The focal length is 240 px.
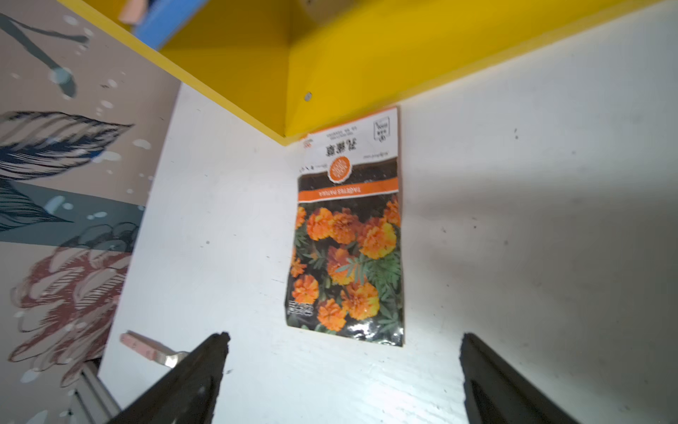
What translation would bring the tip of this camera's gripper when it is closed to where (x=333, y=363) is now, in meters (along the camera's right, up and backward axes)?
(-0.005, -0.062, -0.091)

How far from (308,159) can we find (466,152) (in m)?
0.141

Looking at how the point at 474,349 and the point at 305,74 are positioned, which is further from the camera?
the point at 305,74

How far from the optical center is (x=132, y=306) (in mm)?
376

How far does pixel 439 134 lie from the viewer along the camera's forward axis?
0.591 feet

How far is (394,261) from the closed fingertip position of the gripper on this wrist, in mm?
91

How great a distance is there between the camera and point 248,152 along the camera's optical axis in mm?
303

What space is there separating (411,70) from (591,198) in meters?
0.143

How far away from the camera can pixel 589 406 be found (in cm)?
11.5

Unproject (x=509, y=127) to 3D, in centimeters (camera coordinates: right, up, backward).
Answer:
(11.2, 5.1, -15.7)

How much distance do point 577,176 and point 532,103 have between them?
5.1cm

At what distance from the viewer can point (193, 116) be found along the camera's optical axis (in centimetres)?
40.8

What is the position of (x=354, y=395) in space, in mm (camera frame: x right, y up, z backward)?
(10, -126, -173)

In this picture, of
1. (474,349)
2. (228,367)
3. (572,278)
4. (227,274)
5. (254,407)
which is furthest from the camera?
(227,274)

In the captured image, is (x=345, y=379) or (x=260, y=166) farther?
(x=260, y=166)

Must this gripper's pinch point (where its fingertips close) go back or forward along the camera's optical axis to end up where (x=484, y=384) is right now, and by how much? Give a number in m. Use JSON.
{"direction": "back", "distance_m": 0.022}

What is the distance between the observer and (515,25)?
0.162 meters

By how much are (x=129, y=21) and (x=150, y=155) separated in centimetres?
43.3

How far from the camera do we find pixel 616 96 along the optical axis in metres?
0.134

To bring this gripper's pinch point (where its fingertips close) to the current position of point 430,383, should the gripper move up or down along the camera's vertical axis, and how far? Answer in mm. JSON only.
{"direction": "down", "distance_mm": 52}

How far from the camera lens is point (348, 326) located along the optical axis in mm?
183

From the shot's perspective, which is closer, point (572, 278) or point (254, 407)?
point (572, 278)

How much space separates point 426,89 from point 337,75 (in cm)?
9.1

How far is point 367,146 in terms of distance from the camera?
0.679 feet

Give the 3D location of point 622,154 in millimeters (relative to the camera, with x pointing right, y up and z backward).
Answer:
(151, 27, -127)

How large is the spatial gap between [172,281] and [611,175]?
1.463ft

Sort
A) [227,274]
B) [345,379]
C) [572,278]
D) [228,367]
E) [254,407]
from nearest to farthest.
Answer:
[572,278] < [345,379] < [254,407] < [228,367] < [227,274]
